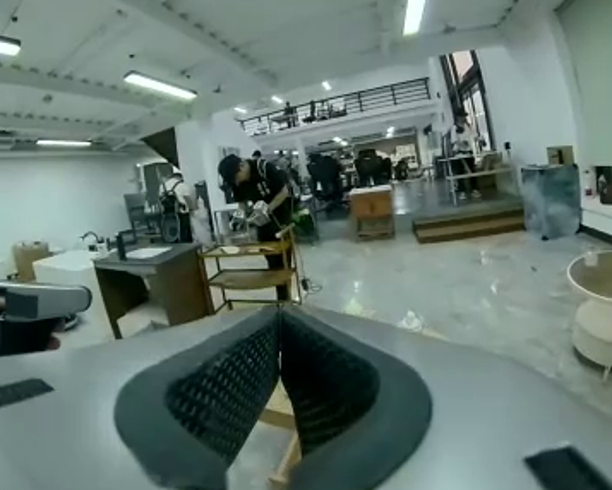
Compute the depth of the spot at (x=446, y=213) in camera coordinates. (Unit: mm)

approximately 3573 mm

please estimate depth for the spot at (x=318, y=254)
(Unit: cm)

approximately 367.9 cm

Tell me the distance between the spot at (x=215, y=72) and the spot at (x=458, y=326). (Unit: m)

approximately 4.071 m

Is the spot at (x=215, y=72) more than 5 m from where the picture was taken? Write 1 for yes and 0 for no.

0

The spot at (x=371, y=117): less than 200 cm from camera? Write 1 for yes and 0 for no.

0

